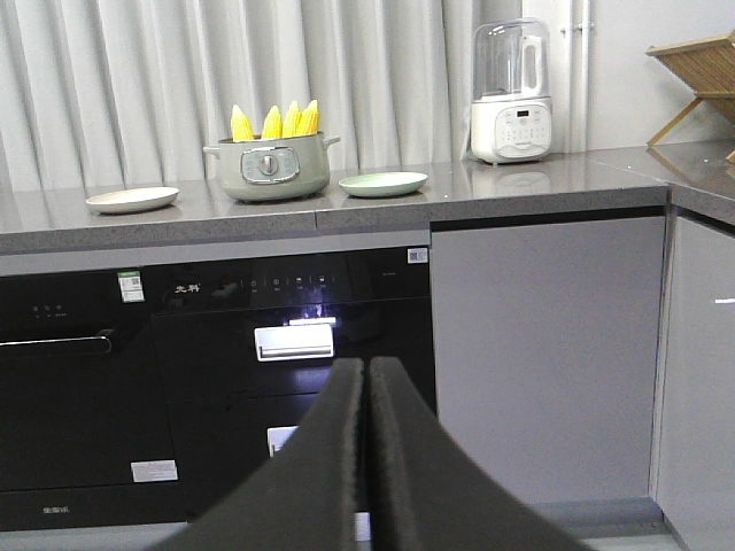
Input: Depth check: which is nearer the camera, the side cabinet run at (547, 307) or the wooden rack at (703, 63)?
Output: side cabinet run
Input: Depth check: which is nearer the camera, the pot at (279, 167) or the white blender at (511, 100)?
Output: pot
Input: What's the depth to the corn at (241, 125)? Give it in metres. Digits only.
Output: 1.320
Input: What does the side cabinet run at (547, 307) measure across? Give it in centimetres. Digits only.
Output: 46.0
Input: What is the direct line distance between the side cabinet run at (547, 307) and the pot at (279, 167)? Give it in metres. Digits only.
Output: 0.622
